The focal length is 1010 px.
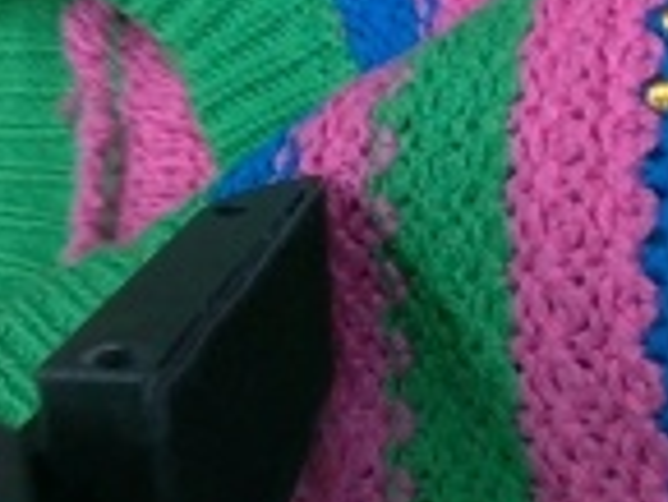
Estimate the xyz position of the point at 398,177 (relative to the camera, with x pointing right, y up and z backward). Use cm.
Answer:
(0.6, 0.6, -8.8)

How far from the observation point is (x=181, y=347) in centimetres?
7.0

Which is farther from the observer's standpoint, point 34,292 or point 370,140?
point 34,292

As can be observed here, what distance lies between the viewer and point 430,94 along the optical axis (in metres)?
0.088

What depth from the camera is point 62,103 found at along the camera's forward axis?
0.137 metres

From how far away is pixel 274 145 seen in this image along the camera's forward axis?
0.322 feet

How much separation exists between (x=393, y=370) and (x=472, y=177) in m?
0.018

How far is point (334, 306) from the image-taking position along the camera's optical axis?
0.305 feet

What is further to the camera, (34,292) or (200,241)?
(34,292)

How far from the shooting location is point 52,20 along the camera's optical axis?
142mm

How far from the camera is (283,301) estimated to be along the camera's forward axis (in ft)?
0.273

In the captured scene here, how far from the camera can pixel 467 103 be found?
0.282ft

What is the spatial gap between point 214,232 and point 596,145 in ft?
0.104

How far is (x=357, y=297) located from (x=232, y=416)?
2.0 centimetres

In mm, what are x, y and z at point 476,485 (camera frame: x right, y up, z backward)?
(12, -19, -84)

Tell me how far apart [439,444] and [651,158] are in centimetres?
3.0

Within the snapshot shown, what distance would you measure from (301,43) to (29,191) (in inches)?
1.60

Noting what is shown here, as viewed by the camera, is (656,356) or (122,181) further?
(122,181)

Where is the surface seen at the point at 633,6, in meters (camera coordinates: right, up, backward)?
(0.025, 0.021, -0.082)

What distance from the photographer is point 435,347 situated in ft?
0.285
